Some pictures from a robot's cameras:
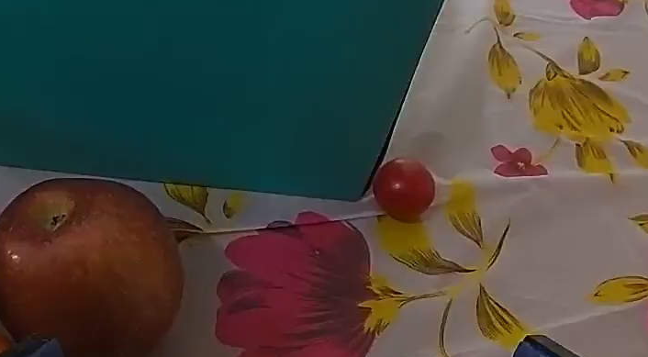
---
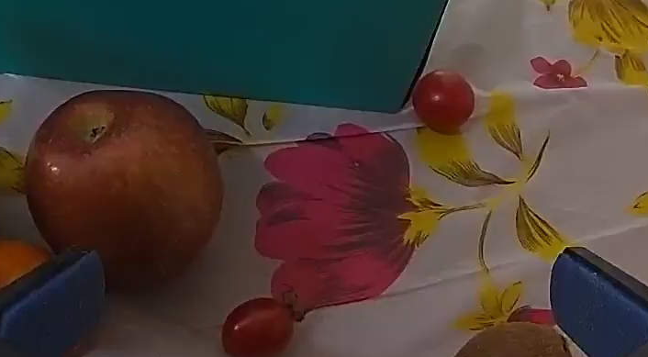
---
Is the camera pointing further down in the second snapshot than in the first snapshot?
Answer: yes
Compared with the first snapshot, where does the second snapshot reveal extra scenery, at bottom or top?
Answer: bottom
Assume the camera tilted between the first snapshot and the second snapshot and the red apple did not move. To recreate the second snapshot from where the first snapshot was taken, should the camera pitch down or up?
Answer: down
